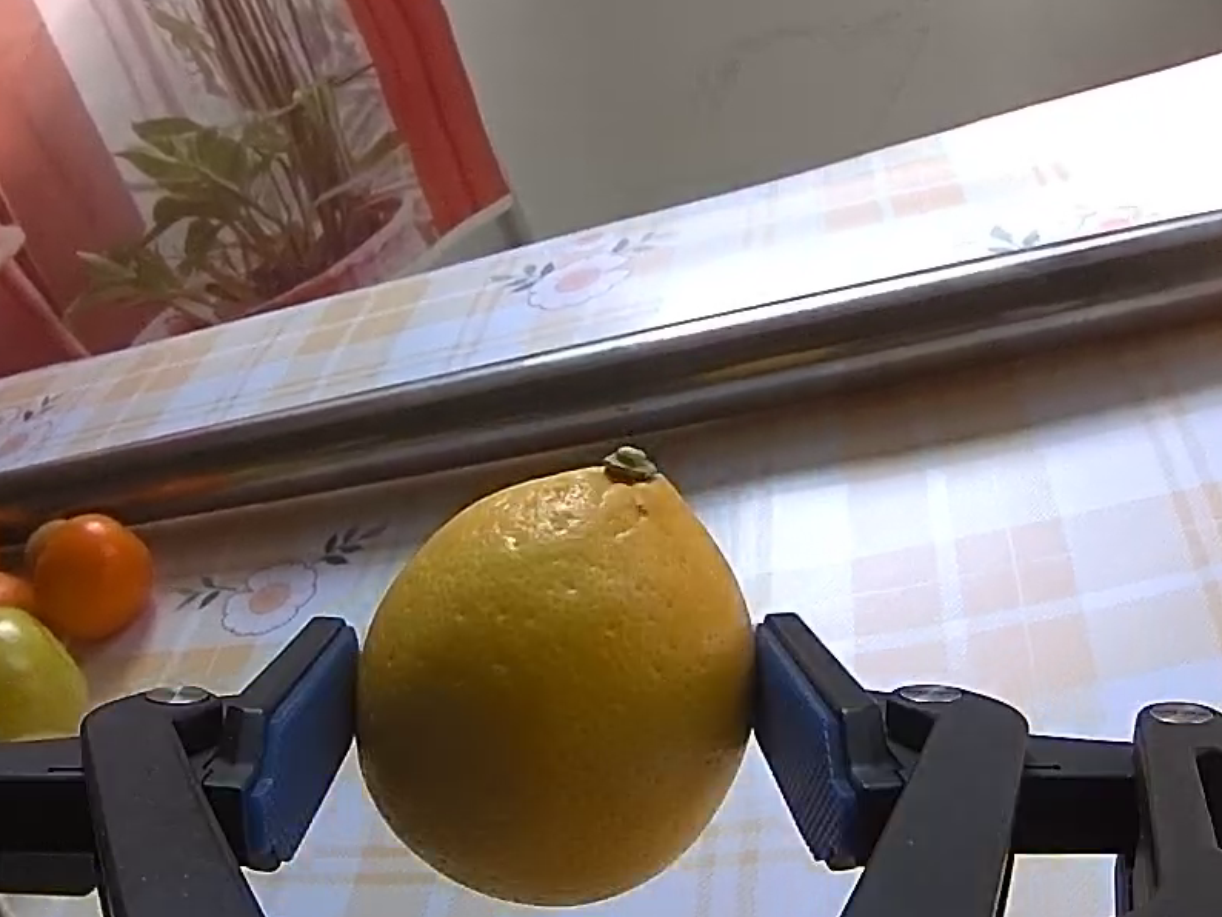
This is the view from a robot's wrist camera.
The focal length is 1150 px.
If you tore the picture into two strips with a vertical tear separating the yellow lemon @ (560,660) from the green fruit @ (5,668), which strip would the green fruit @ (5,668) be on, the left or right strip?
left
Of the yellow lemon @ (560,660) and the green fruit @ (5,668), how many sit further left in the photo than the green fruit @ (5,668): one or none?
none
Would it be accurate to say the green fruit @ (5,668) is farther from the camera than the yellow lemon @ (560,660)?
yes
